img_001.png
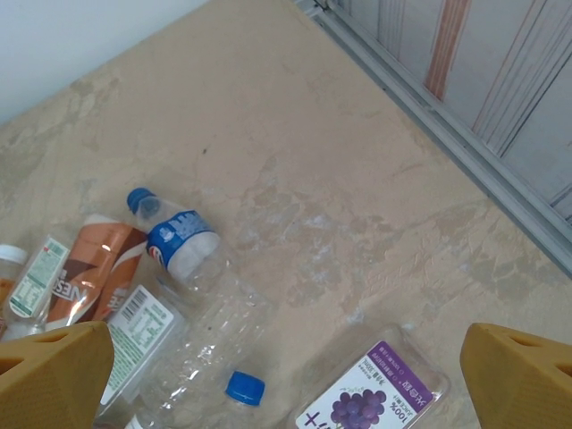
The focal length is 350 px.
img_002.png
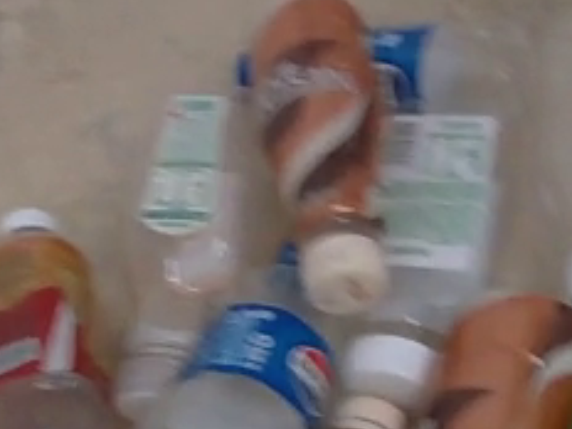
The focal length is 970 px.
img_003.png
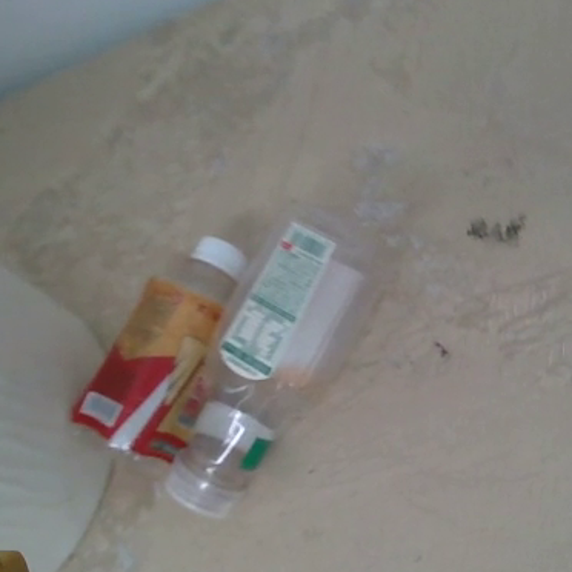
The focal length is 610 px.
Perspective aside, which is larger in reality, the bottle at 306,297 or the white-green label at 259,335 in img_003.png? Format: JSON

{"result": "bottle"}

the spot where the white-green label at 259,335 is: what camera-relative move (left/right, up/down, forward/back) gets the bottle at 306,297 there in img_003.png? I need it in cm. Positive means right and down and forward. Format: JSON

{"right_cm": -2.3, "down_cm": 1.8, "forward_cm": 0.4}

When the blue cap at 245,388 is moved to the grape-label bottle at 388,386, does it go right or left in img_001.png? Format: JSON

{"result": "right"}

